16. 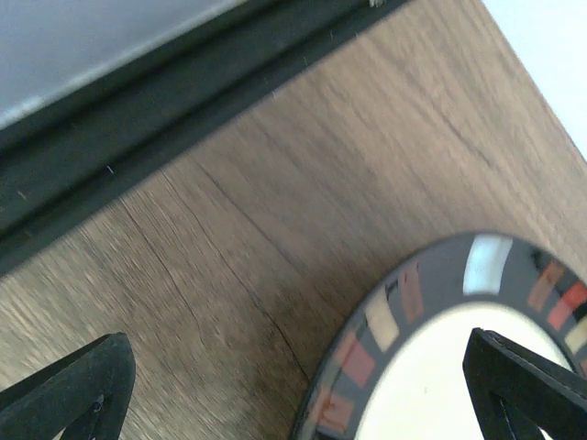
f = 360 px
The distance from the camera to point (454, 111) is 22.6 centimeters.
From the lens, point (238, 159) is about 16.3 centimeters away.
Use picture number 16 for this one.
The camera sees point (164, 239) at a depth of 14.5 centimeters.
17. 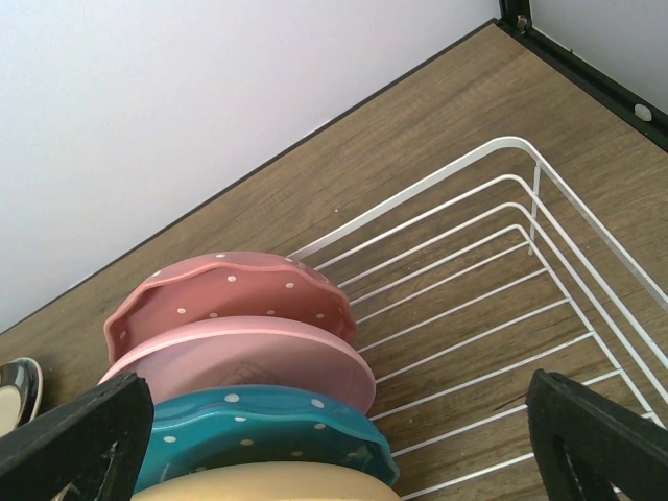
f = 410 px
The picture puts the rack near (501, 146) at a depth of 30.0 centimeters.
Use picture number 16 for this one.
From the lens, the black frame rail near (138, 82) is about 15.4 centimeters away.
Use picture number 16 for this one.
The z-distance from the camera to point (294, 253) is 16.6 centimeters.
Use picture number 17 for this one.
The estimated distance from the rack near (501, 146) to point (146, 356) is 28.1 centimeters.
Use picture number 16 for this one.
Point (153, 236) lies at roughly 14.4 centimeters from the camera.
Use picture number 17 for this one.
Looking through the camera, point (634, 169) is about 35.8 centimeters away.
